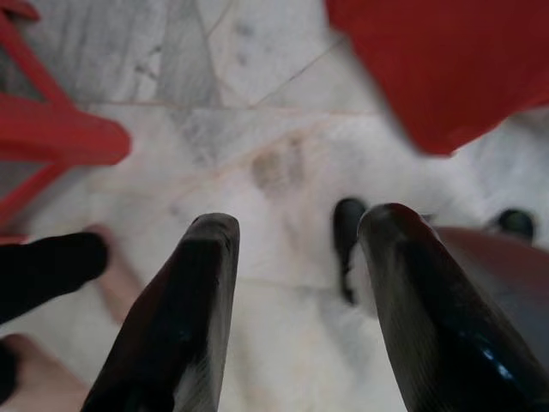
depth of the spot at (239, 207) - 62.8 cm.
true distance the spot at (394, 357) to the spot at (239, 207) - 55.4 cm.
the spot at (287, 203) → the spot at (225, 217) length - 52.2 cm.
